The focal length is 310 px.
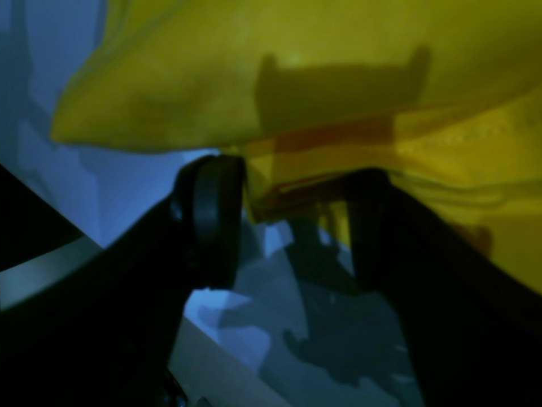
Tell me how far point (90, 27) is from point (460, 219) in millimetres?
227

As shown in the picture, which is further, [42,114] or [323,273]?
[42,114]

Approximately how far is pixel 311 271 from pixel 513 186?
0.092 metres

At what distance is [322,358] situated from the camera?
0.538 feet

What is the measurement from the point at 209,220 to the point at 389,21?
0.211 feet

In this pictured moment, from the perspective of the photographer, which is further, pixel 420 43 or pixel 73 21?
pixel 73 21

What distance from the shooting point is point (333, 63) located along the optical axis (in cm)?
7.1

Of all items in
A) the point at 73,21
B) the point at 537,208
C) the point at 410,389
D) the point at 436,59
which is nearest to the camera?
the point at 436,59

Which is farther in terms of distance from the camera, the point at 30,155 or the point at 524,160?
the point at 30,155

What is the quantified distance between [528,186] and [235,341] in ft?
0.571

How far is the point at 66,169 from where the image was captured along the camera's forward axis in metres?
0.249

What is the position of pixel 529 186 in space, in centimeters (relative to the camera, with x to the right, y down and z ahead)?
(8.2, -0.5, 9.3)

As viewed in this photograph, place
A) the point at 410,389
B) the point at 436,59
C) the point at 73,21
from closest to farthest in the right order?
the point at 436,59 < the point at 410,389 < the point at 73,21

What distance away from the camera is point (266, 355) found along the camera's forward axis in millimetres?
186

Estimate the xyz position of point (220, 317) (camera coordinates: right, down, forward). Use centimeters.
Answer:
(-3.2, 7.3, 19.9)

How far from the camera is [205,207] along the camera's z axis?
8.5cm

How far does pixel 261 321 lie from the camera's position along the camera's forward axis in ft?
0.591

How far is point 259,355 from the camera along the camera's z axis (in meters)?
0.189

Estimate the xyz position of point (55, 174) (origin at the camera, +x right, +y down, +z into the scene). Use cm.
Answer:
(-17.4, -2.3, 26.1)

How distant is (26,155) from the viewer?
278 millimetres

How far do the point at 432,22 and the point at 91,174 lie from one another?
23.7 centimetres

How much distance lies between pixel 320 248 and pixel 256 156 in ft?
0.203

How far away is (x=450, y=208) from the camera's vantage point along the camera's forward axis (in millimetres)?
95
